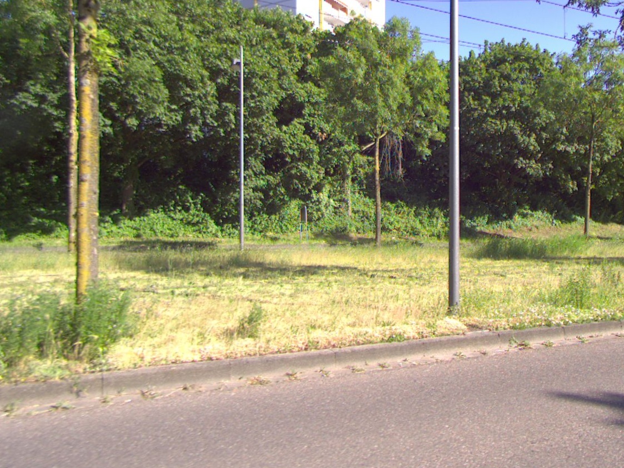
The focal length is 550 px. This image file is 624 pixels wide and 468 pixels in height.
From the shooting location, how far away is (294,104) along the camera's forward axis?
35231mm

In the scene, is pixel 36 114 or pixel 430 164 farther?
pixel 430 164

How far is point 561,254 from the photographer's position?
1556 cm

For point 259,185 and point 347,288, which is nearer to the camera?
point 347,288

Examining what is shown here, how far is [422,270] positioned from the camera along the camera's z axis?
11189 millimetres

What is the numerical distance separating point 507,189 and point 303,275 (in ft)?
97.4

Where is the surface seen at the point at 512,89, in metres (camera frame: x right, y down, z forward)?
(11.92, -8.24, 31.17)

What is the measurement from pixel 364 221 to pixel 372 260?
58.5ft

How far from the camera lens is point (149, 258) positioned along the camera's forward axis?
43.8 ft

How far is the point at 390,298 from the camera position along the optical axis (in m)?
7.31

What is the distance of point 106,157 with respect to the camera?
3049cm

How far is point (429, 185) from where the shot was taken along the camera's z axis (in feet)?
128

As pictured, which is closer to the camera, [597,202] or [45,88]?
[45,88]

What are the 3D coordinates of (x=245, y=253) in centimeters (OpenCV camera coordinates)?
(-166, 48, 1430)

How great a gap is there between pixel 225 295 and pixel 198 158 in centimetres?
2846

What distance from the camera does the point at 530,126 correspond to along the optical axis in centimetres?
3587

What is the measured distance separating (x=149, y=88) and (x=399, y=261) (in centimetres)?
814

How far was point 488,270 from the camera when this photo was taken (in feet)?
36.8

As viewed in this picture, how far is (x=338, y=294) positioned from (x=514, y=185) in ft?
127

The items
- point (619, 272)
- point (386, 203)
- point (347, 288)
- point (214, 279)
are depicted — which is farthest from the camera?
point (386, 203)

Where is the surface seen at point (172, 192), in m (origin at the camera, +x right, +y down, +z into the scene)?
(-7.00, -2.04, 28.58)

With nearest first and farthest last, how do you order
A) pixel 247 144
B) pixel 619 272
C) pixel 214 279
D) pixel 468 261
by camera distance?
pixel 214 279 → pixel 619 272 → pixel 468 261 → pixel 247 144

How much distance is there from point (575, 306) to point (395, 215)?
82.4 ft
